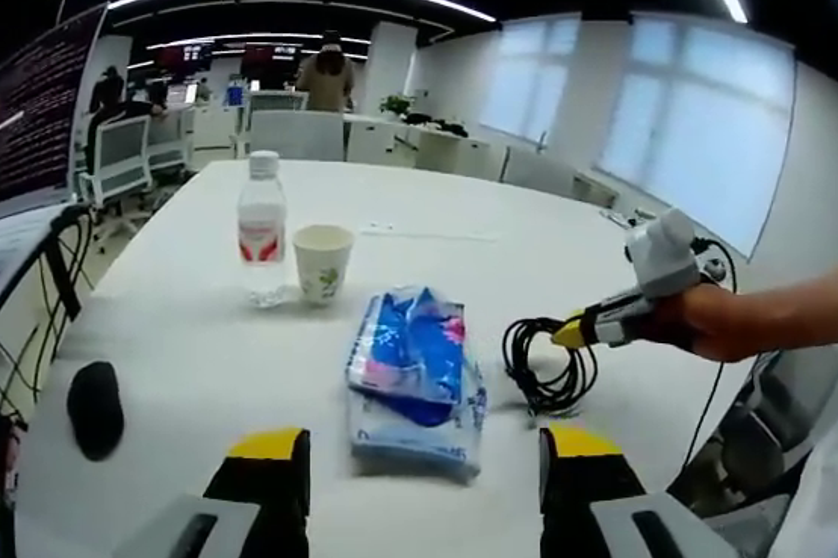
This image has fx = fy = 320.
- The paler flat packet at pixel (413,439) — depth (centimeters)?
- Roughly 23.4 cm.
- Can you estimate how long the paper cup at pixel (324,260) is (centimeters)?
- Somewhere around 9.5 cm.
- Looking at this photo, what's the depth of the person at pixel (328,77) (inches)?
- 82.4 in.
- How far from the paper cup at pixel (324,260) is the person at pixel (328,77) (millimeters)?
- ~2548 mm
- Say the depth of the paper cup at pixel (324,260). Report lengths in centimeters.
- Roughly 33.1 cm.
